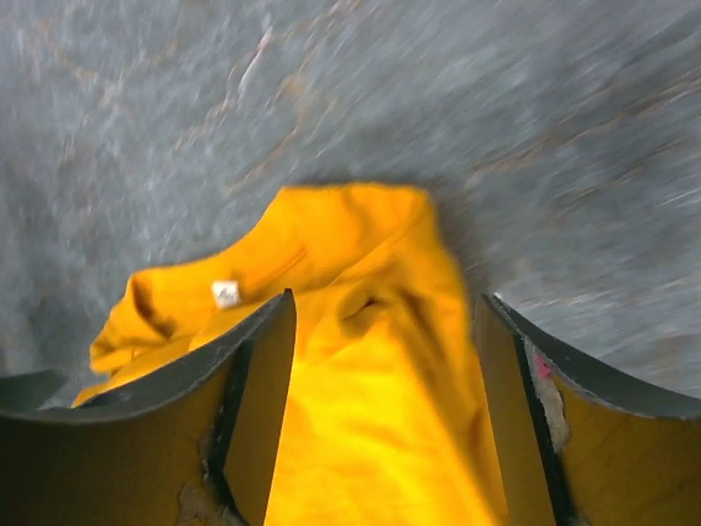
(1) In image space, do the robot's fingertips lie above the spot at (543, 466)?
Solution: Yes.
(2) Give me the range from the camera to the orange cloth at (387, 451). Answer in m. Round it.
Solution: That's 0.19 m.
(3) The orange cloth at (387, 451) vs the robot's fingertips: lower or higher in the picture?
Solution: In the picture, the orange cloth at (387, 451) appears lower than the robot's fingertips.
